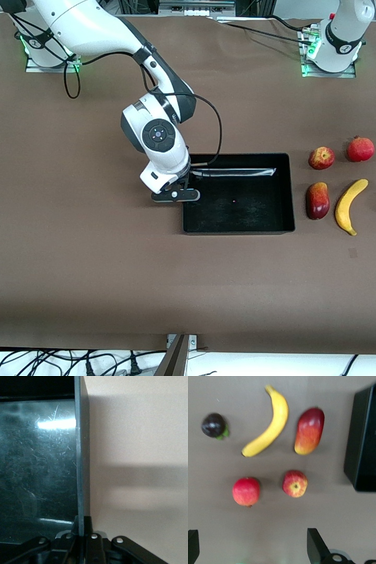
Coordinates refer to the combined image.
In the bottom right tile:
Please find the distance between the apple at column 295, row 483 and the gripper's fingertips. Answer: about 32.5 centimetres
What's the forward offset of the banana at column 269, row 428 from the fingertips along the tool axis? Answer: about 30.7 centimetres
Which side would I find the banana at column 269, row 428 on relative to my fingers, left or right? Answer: right
